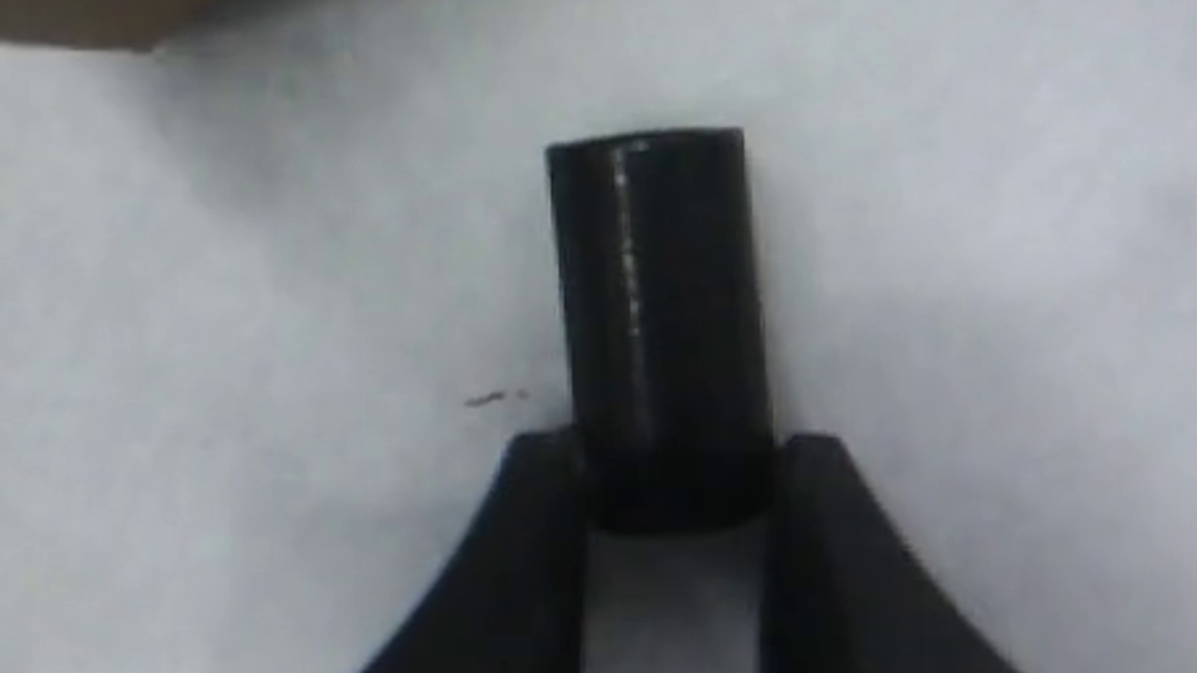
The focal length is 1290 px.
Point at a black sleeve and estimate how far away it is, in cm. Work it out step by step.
Position in the image: (660, 311)
Edges: (644, 130), (684, 531)
Span in pixels = √((684 − 644)² + (531 − 130)²) = 403 px
Actual span ≈ 3.4 cm
Depth = focal length × actual span / span in pixels = 1290 × 3.4 / 403 = 10.9 cm
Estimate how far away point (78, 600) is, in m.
0.130
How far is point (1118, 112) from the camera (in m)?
0.129
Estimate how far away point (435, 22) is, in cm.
12.7
